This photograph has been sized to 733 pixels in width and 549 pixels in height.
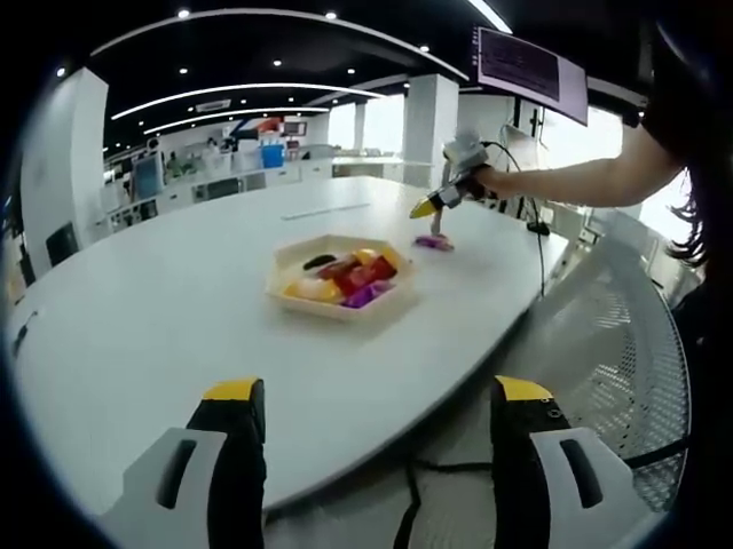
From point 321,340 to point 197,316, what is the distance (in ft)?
0.594

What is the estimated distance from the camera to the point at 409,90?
361.8cm

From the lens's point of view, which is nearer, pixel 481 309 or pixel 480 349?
pixel 480 349

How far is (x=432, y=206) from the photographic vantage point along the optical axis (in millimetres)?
415

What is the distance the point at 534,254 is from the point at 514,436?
22.63 inches

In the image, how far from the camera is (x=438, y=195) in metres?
0.406

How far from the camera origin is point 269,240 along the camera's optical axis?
478mm

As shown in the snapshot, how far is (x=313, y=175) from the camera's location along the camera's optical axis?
2.433 meters

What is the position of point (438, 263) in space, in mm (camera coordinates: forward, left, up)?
(429, -111, 26)

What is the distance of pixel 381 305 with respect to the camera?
28.7 cm

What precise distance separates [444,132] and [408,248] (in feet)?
14.242

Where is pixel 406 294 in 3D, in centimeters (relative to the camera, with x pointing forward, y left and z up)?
(33.7, -4.1, -2.3)

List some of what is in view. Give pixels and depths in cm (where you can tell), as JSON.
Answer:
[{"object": "big white oval table", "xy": [172, 309], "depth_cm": 26.0}, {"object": "cream hexagonal tray", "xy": [345, 310], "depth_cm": 25.8}, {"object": "mesh chair", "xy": [636, 332]}, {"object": "snack", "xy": [433, 244], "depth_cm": 48.8}]

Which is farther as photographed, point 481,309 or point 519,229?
point 519,229

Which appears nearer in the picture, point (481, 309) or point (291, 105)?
point (481, 309)

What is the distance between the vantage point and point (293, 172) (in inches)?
89.68

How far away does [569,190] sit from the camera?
0.994ft

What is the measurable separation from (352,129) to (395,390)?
6.228 meters
